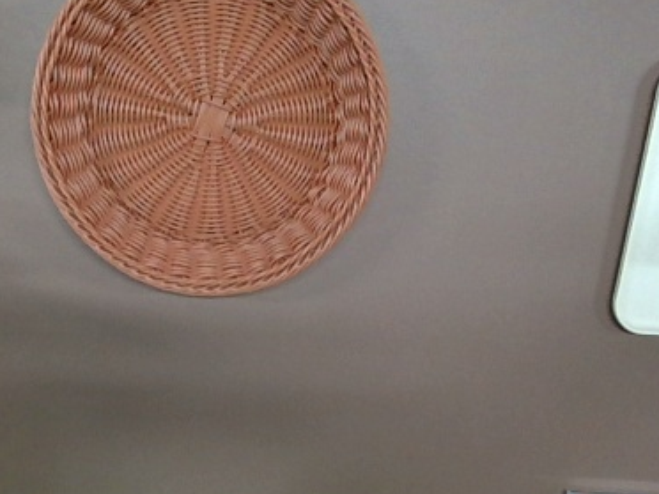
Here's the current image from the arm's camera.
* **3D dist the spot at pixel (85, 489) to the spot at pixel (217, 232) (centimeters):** 29.7
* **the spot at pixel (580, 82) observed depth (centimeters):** 66.8
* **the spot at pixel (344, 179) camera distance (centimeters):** 61.2
